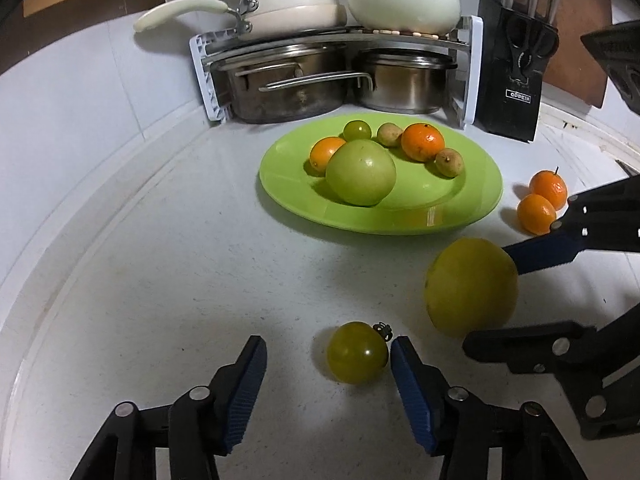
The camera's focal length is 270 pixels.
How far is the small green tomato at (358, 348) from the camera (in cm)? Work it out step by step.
Real size ≈ 2.9 cm
Opposite edges: (356, 385), (360, 321)
Size in the image = √((360 - 356)² + (385 - 321)²) = 64 px
Depth = focal length · real size / size in the image = 270 · 2.9 / 64 = 12.2 cm
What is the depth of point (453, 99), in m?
0.346
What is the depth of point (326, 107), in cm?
36.0
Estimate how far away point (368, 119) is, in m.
0.294
